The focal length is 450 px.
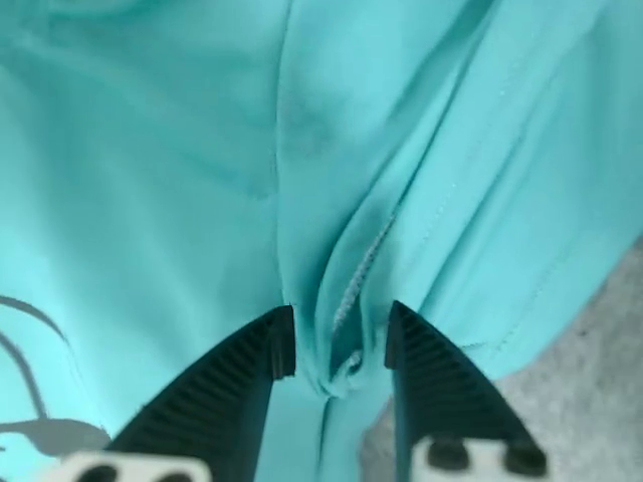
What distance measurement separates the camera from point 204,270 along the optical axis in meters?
0.132

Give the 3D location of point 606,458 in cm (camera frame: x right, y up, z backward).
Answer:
(11.3, -8.5, -17.8)

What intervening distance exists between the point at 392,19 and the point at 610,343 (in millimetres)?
129

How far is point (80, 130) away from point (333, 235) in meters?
0.070

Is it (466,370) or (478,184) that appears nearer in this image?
(466,370)

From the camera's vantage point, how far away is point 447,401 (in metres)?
0.088

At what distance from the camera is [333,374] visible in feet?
0.463

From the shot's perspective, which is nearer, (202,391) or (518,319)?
(202,391)

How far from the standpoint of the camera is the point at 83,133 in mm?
114

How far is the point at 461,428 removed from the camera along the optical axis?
80 millimetres

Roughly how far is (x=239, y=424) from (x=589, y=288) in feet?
0.369

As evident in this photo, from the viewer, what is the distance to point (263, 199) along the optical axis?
0.124 metres

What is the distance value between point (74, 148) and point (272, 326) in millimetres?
68

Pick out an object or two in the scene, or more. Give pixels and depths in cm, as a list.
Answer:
- teal shirt (150,200): 12.3 cm

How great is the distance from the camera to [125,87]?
11.0 centimetres

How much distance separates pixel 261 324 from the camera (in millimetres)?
119

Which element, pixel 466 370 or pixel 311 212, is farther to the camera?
pixel 311 212

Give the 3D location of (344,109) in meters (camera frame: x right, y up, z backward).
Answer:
(0.006, 0.033, -0.114)
